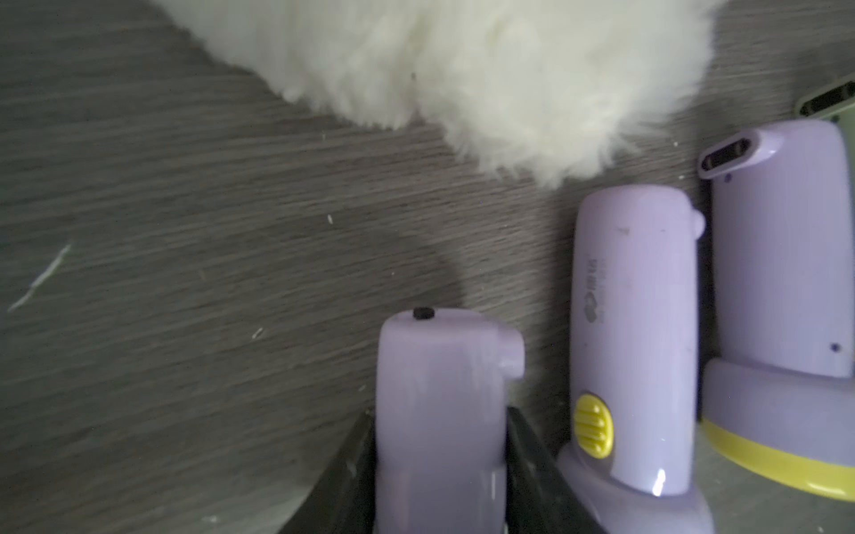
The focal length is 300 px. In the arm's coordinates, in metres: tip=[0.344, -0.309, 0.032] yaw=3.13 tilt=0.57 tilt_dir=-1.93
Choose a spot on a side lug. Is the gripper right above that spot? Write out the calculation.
Side lug: pixel (510, 357)
Going straight down, the gripper lands at: (436, 425)
Offset right in the picture ≈ 0.015 m
Offset up in the picture ≈ 0.024 m
Picture right, in the arm's axes = (cos(yaw), sin(yaw)) = (cos(3.13), sin(3.13)) = (-1.000, 0.012)
Picture up, in the arm's axes = (-sin(yaw), cos(yaw)) = (-0.012, -1.000)
Move = offset right * picture right + offset up * picture up = 0.015 * (-1.000, 0.012) + 0.024 * (-0.012, -1.000) = (-0.015, -0.024) m
Goal = tip + move = (0.344, -0.309) + (-0.015, -0.024) = (0.329, -0.333) m
Length of the move = sqrt((-0.015)^2 + (-0.024)^2) = 0.028 m
Lined up (within 0.02 m)? 0.028 >= 0.02, so no
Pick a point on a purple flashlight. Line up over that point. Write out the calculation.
Purple flashlight: pixel (439, 370)
Going straight down, the gripper lands at: (436, 425)
Offset right in the picture ≈ -0.004 m
Offset up in the picture ≈ 0.023 m
Picture right, in the arm's axes = (cos(yaw), sin(yaw)) = (cos(3.13), sin(3.13)) = (-1.000, 0.012)
Picture up, in the arm's axes = (-sin(yaw), cos(yaw)) = (-0.012, -1.000)
Move = offset right * picture right + offset up * picture up = -0.004 * (-1.000, 0.012) + 0.023 * (-0.012, -1.000) = (0.004, -0.023) m
Goal = tip + move = (0.344, -0.309) + (0.004, -0.023) = (0.348, -0.332) m
Length of the move = sqrt(0.004^2 + (-0.023)^2) = 0.023 m
Already lined up (within 0.02 m)? 0.023 >= 0.02, so no
